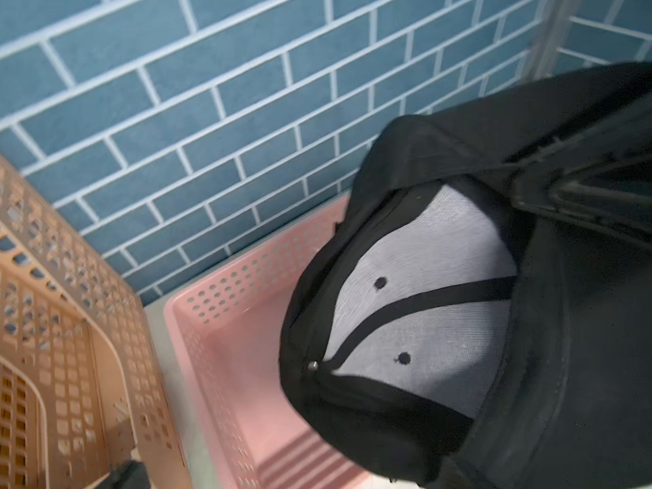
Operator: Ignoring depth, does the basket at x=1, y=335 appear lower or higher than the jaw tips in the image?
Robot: higher
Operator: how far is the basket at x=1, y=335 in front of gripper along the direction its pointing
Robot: 186 millimeters
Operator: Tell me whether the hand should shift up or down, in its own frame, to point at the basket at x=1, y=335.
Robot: down
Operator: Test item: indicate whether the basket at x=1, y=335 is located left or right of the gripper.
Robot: left
